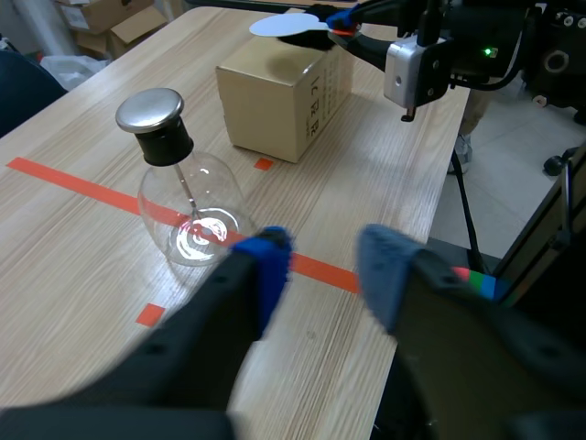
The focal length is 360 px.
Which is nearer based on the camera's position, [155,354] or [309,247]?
[155,354]

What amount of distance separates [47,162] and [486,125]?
5.796ft

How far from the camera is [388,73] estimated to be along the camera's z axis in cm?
26.6

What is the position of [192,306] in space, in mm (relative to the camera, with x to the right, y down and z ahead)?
(-26, 20, 92)

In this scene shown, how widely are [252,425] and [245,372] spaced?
39mm

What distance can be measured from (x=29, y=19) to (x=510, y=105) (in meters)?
2.545

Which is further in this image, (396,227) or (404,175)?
(404,175)

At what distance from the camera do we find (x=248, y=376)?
0.282 m

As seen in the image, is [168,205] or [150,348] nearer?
[150,348]

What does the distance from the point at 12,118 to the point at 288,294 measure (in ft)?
1.770

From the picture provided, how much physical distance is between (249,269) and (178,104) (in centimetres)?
19.0

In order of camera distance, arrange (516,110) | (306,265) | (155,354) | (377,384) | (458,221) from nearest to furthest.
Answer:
(155,354) < (377,384) < (306,265) < (458,221) < (516,110)

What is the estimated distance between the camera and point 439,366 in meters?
0.096

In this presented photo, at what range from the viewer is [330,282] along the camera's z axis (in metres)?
0.330

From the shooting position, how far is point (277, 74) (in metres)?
0.369

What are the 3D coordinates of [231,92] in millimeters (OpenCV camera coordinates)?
(-72, -151, 401)

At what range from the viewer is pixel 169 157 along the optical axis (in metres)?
0.272

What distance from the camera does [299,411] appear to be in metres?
0.264

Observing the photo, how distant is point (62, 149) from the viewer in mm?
479

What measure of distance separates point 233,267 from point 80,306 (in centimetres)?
29.2

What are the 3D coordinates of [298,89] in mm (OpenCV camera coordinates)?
(3, -141, 368)

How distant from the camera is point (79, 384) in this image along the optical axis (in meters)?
0.287

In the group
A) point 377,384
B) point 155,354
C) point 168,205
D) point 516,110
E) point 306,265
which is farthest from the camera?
point 516,110
